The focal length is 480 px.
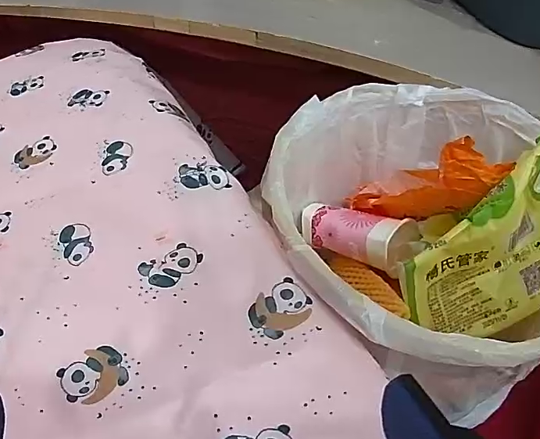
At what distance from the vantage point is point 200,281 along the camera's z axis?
259mm

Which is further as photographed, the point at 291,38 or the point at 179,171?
the point at 291,38

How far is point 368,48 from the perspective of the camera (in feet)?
1.35

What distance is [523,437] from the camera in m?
0.61

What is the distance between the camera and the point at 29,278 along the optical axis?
257 mm

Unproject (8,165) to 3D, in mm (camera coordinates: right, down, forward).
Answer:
(-198, -44, 329)

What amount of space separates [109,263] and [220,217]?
72 mm

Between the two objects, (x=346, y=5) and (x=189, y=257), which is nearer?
(x=189, y=257)

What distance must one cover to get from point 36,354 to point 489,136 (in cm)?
37.3

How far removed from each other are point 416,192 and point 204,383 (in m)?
0.21

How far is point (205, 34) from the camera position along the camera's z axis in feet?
1.46

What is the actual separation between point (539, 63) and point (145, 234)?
1.438 ft

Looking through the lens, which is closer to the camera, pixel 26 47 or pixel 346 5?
pixel 346 5

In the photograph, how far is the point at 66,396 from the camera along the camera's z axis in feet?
0.69

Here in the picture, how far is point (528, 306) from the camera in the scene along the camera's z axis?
309mm

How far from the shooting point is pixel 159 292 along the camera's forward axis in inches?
9.85

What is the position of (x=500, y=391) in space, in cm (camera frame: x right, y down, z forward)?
(17.3, 12.0, 30.7)
